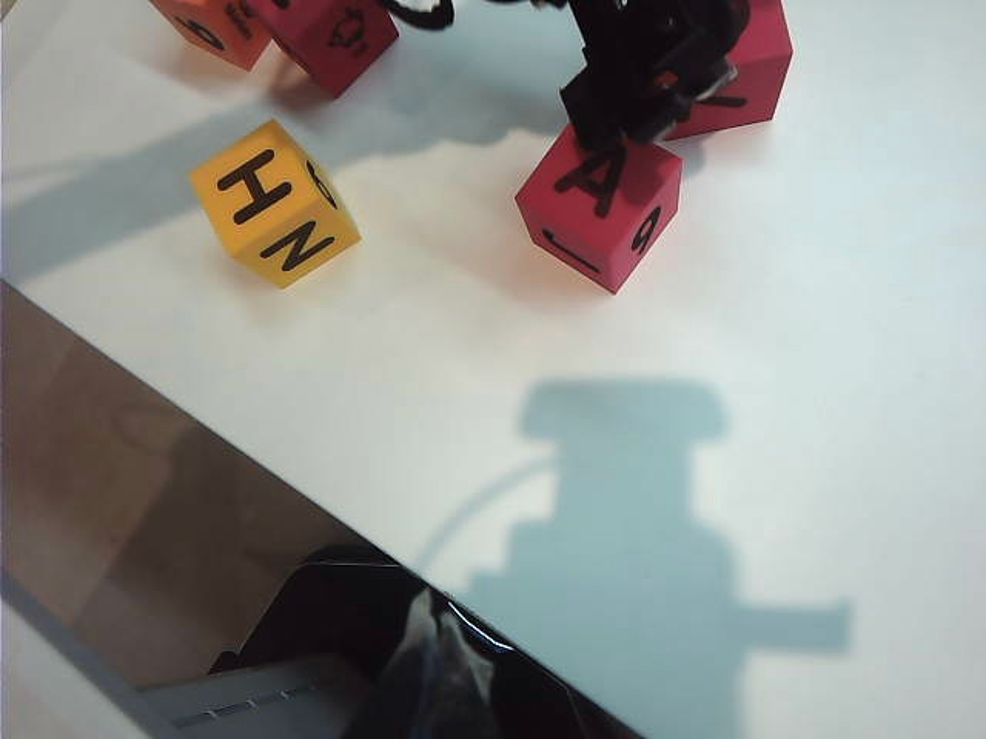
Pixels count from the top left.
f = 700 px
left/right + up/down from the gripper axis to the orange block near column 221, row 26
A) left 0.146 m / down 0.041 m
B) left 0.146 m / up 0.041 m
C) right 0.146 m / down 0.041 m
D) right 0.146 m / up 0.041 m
B) left 0.146 m / up 0.041 m
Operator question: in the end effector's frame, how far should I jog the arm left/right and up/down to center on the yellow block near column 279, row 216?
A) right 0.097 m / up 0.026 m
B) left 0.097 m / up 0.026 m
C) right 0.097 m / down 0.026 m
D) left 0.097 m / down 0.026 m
D) left 0.097 m / down 0.026 m
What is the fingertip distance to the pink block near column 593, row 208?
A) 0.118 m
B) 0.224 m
B) 0.224 m
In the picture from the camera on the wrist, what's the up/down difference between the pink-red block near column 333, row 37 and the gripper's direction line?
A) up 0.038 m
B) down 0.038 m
A) up 0.038 m
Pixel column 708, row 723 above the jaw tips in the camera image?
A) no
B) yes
A) no
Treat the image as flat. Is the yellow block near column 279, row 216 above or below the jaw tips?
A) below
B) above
B) above
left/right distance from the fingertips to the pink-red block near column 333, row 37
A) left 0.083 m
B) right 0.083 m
A) left 0.083 m
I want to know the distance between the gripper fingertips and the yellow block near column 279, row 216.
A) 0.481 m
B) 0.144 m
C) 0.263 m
C) 0.263 m
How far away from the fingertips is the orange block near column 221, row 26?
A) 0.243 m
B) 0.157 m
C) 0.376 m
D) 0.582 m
C) 0.376 m
